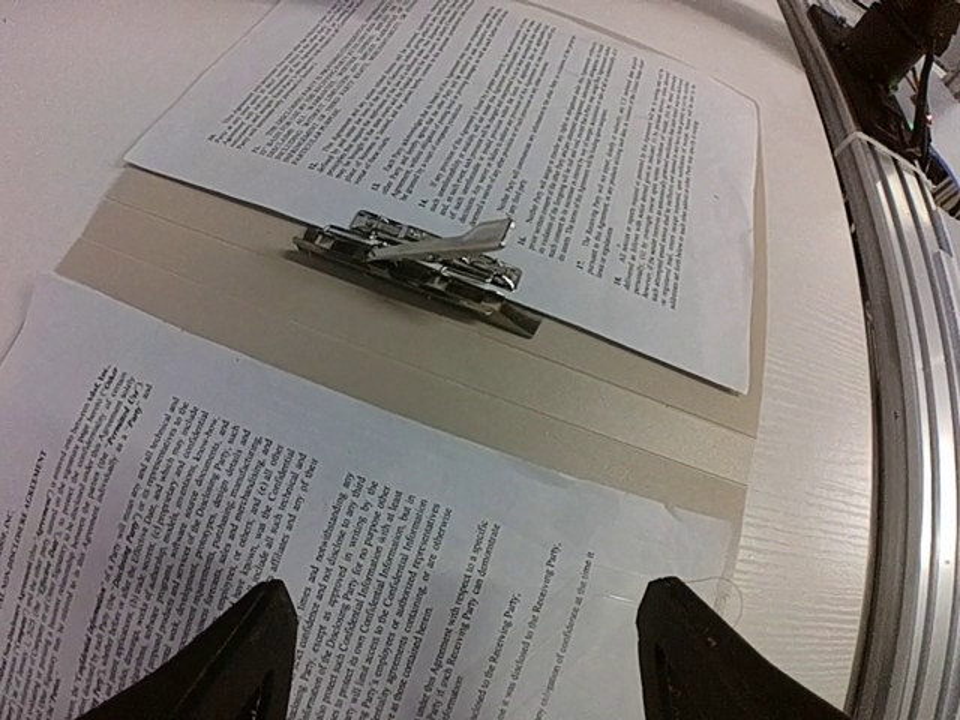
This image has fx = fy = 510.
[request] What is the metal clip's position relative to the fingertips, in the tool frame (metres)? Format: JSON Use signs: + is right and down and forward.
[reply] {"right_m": -0.007, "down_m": -0.034, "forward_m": 0.122}
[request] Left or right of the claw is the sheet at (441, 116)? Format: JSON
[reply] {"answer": "left"}
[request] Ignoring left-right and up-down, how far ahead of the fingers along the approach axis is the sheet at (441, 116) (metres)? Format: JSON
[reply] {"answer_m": 0.188}
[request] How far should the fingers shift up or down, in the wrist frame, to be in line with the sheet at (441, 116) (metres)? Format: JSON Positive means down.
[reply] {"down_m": -0.092}
